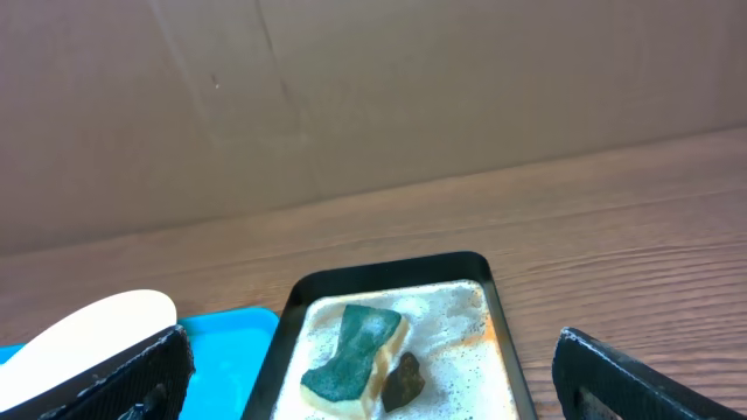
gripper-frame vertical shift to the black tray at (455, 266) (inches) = down 5
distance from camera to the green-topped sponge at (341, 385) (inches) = 10
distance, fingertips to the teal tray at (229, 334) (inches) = 13
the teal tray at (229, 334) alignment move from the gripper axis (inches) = left 6; down 8
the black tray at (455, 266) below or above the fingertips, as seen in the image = above
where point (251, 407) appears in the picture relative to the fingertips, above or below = below
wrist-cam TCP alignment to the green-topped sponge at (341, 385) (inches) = left 1; down 6
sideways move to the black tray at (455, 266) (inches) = right 3
